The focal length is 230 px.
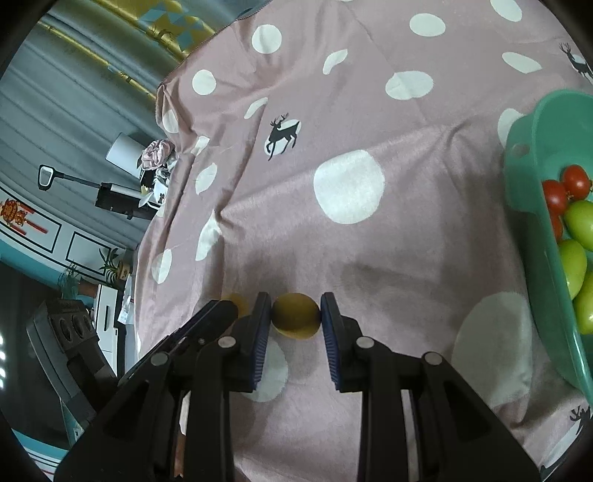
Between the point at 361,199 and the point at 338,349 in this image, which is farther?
the point at 361,199

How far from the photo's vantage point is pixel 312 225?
0.729ft

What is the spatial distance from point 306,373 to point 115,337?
2.060m

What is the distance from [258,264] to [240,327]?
15.5 cm

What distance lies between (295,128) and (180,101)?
0.394 meters

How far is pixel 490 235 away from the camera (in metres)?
0.102

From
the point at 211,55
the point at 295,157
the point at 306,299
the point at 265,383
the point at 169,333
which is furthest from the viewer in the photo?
the point at 211,55

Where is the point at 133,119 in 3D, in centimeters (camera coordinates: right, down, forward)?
(-82.6, -61.7, 79.5)

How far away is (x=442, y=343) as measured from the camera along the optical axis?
0.115 meters

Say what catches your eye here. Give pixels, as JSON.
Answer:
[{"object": "green bowl", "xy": [534, 156]}]

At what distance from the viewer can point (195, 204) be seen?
0.392m

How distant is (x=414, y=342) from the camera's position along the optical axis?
129mm

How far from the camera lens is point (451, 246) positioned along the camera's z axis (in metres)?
0.132

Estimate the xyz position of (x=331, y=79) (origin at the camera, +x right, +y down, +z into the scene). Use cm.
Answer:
(5.6, -26.5, 29.9)

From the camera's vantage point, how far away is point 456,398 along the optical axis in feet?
0.151

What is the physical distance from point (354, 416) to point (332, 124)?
308 millimetres

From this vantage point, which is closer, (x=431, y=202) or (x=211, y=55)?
(x=431, y=202)

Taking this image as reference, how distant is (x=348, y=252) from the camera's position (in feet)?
0.619
